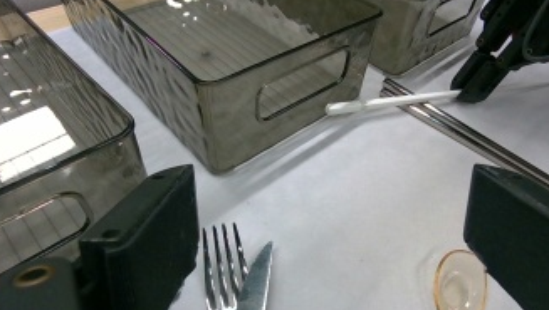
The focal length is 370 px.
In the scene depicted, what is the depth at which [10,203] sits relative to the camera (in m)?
0.147

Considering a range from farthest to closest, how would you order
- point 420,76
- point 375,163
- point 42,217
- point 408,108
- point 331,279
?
1. point 420,76
2. point 408,108
3. point 375,163
4. point 42,217
5. point 331,279

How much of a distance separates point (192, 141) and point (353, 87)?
13.5 centimetres

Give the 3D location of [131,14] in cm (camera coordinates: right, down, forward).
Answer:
(-14.7, -14.7, 39.3)

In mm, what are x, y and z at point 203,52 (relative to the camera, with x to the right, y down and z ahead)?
(-65, -96, 348)

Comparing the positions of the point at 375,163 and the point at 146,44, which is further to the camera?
the point at 375,163

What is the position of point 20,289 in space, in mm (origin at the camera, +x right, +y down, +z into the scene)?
(-40, 21, 60)

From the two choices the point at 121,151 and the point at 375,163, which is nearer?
the point at 121,151

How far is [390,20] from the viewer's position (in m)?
0.303

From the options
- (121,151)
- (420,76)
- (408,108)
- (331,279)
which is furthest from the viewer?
(420,76)

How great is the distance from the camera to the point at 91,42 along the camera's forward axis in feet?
1.115

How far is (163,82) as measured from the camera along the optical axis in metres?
0.237

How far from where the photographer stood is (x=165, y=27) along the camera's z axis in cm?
37.8

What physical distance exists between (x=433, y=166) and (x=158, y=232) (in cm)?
23.0

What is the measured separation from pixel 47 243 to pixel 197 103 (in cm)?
11.3

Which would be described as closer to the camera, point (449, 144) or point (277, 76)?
point (277, 76)

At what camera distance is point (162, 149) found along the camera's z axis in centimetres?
26.4

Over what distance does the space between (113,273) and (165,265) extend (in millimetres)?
16

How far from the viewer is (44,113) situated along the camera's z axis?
11.12 inches

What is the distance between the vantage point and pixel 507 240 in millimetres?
78

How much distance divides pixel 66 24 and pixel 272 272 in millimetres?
335

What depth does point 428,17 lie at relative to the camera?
302 mm

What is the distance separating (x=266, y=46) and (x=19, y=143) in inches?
8.53
